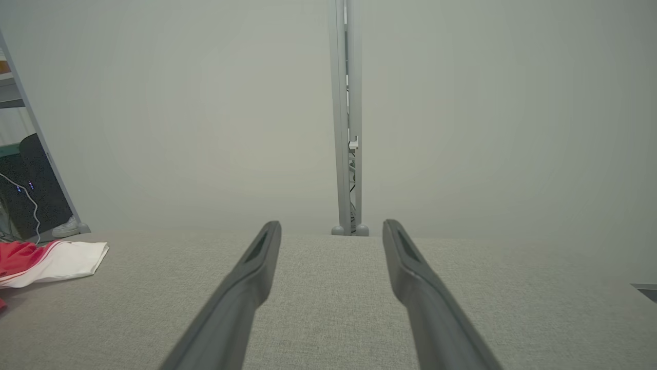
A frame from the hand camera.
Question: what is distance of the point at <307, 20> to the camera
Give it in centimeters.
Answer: Depth: 58.0 cm.

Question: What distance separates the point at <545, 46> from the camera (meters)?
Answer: 0.522 m, roughly.

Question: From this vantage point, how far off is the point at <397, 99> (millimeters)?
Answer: Close to 614 mm.

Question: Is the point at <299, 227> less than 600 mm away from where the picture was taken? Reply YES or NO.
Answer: NO.

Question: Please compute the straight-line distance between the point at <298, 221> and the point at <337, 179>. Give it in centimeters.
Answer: 17.8 cm

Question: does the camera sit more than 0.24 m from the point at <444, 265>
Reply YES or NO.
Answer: YES.

